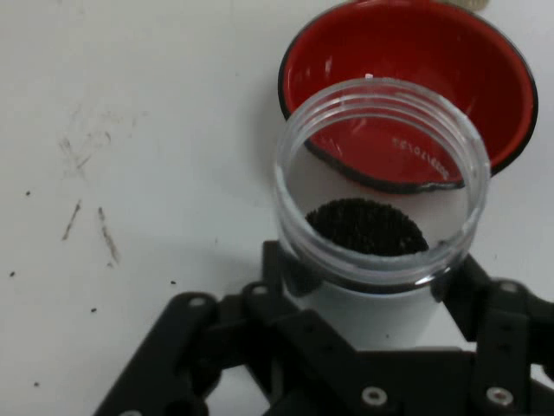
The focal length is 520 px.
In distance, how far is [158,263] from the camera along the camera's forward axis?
327mm

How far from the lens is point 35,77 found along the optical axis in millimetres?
403

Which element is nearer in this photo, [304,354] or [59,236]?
[304,354]

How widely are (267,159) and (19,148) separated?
0.571 ft

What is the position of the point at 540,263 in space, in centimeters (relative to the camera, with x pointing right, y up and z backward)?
(16.0, -3.5, -32.2)

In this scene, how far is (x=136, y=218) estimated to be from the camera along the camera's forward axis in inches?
13.49

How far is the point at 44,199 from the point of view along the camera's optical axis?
351 millimetres

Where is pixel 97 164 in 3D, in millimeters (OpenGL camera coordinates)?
(-125, 30, -364)

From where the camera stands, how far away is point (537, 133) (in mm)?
369

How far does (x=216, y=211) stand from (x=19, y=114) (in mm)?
169

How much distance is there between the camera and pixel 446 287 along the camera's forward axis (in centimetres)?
16.9

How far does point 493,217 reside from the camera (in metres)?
0.339

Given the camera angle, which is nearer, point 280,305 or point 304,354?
point 304,354

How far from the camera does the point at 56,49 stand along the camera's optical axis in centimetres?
41.7

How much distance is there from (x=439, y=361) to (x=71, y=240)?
0.909ft

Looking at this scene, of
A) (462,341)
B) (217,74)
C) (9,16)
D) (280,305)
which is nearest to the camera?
(280,305)

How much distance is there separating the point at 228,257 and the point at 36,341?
0.119m

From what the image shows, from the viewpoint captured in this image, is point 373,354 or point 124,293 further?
point 124,293

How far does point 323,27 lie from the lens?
0.344m

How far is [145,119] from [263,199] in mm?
110

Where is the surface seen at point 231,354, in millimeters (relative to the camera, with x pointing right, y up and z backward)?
(-12, -39, -140)

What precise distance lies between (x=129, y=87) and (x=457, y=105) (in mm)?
238

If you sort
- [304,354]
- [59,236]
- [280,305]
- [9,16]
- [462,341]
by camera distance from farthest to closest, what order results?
[9,16] > [59,236] > [462,341] > [280,305] > [304,354]
